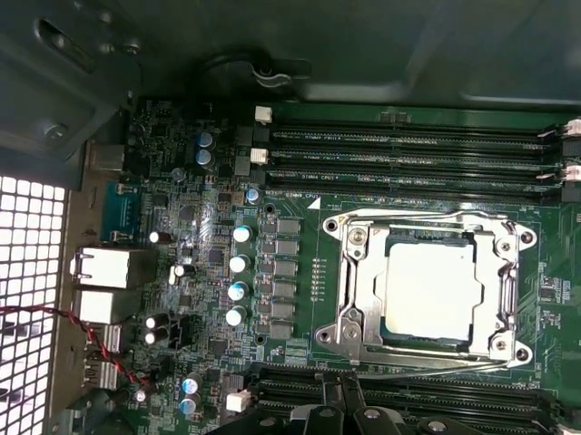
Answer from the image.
Q1. How wide must the gripper open to fit around the cpu at (428, 288)? Use a full sentence.
A1. To fit around the cpu at (428, 288), the fingers should spread 44 mm.

Q2. Compute the depth of the cpu at (428, 288) in camera coordinates. Use a full sentence.
A2. The distance from the camera to the cpu at (428, 288) is 168 mm.

Q3. how far is it the cover at (353, 280) to the green board at (300, 273)
Use a full sentence.
A3. The distance separating the cover at (353, 280) and the green board at (300, 273) is roughly 27 mm.

